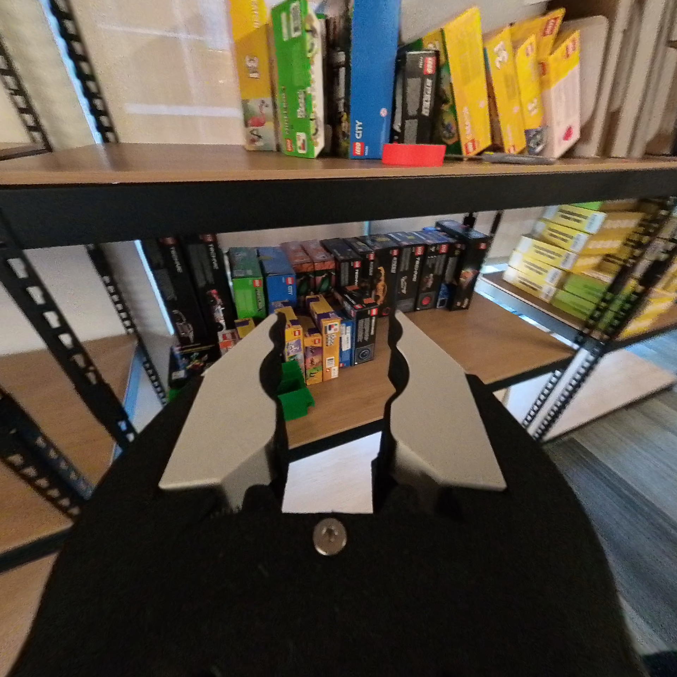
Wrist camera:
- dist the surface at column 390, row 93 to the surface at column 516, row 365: 765mm.
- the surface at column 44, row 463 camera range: 403mm.
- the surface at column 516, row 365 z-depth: 853mm.
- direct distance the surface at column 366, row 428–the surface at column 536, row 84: 754mm.
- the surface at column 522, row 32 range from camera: 501mm.
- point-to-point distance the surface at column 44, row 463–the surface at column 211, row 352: 338mm.
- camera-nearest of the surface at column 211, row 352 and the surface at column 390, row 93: The surface at column 390, row 93.
